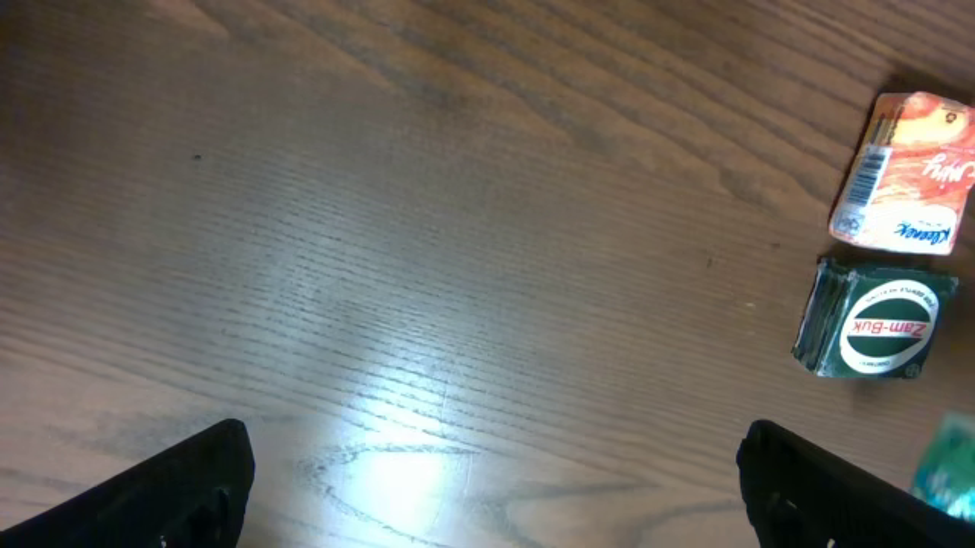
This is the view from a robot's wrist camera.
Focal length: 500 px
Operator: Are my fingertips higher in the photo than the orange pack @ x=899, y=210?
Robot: no
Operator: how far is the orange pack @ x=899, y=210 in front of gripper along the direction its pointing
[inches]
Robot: 6.3
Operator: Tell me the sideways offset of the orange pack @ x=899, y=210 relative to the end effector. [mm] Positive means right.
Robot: +201
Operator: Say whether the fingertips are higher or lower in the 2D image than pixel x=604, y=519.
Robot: higher
